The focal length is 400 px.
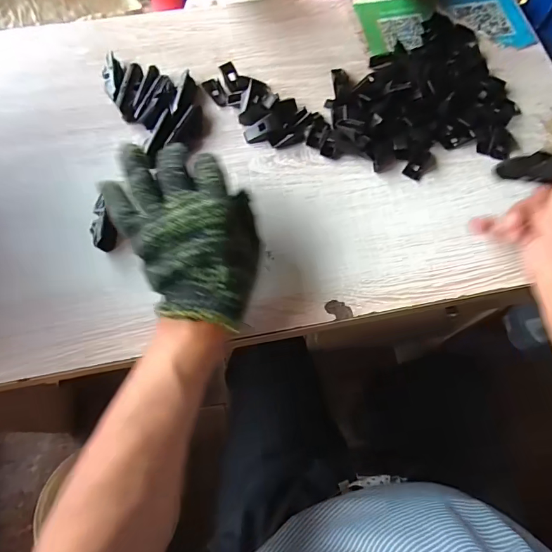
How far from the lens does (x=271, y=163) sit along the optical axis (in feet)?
1.49

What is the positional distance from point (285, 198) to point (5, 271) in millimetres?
328

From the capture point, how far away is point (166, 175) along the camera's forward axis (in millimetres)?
343

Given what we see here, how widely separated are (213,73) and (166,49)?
7.5cm

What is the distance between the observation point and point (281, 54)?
51.4 cm

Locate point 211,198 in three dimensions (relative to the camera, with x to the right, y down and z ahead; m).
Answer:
(-0.053, -0.064, 0.331)

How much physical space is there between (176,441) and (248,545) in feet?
0.65

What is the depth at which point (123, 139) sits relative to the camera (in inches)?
18.33

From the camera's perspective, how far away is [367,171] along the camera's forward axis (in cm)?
44.8

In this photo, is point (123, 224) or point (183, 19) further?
point (183, 19)

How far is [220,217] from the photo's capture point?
325 mm

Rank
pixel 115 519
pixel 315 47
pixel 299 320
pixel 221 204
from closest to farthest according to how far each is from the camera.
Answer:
pixel 115 519 < pixel 221 204 < pixel 299 320 < pixel 315 47

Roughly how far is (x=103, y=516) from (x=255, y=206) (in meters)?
0.30

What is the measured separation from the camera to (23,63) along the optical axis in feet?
1.68

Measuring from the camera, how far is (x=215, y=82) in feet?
1.62

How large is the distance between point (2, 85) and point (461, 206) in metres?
0.56

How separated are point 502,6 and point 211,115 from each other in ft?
1.38

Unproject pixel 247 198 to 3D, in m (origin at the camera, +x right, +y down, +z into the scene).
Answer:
(-0.028, -0.077, 0.399)

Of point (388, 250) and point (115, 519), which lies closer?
point (115, 519)

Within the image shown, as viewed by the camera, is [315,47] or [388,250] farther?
[315,47]

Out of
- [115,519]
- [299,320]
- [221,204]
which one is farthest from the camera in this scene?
[299,320]

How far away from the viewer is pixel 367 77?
47.7 cm

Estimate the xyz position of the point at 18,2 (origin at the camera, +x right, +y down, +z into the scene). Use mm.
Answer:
(-465, -493, 743)
